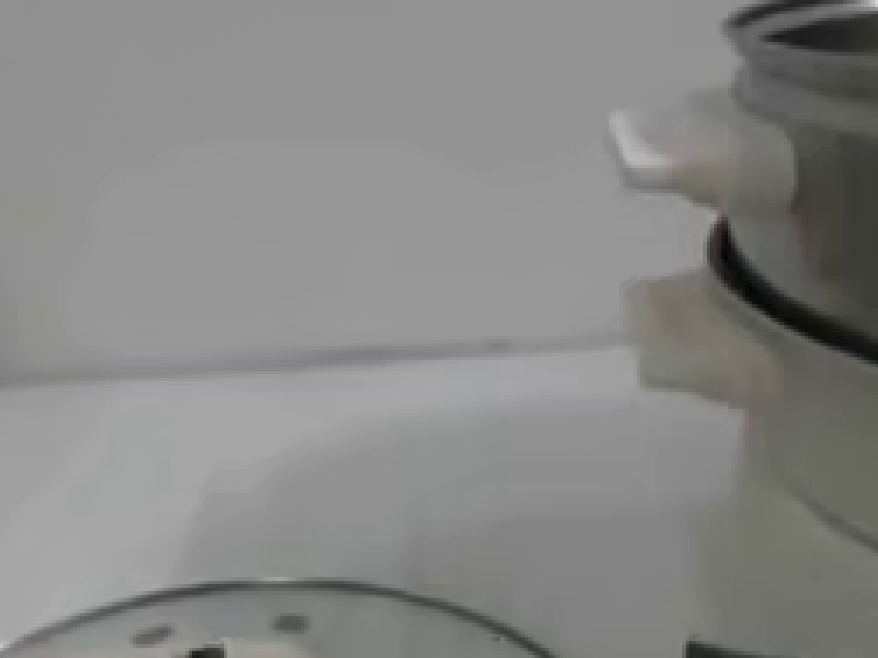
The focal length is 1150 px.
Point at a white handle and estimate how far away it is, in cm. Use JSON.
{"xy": [694, 145], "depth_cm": 31.4}
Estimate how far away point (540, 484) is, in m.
0.554
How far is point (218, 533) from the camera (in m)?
0.532
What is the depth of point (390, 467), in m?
0.581
